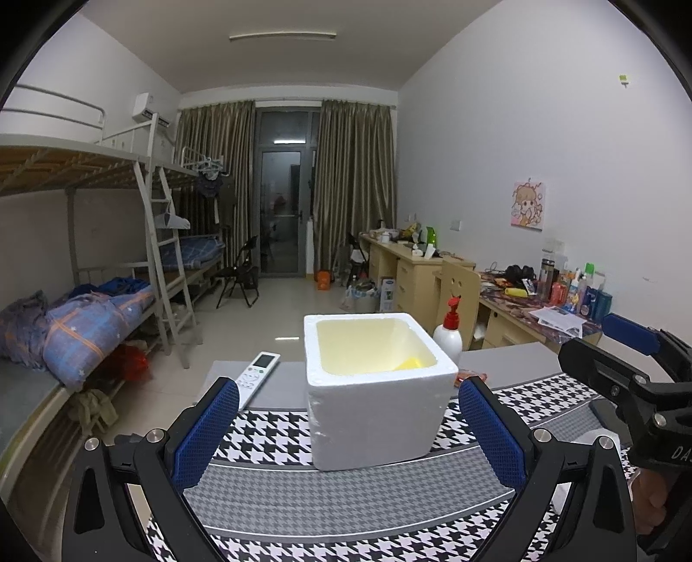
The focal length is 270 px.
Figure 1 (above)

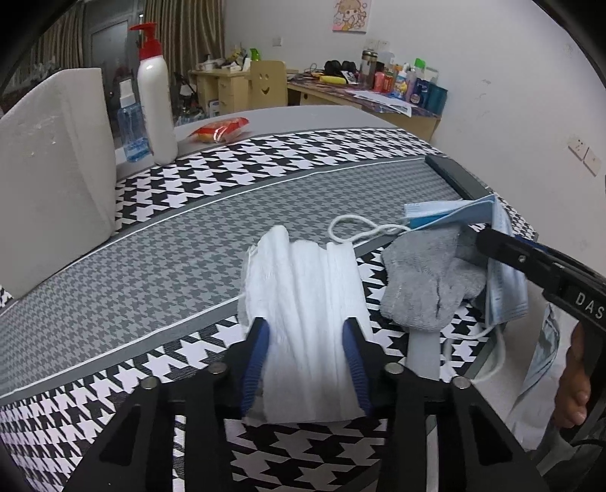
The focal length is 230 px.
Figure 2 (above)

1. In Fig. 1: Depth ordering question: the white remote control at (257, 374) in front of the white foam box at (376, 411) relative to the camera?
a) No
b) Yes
a)
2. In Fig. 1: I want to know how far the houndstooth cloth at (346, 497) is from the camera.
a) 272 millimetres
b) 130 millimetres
a)
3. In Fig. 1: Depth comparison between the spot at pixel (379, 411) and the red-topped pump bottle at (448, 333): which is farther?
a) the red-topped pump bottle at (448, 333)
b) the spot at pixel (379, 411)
a)
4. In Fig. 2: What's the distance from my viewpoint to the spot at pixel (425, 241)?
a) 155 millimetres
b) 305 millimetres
a)
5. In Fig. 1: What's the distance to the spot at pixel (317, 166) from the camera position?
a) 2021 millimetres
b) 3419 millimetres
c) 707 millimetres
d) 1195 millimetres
b)
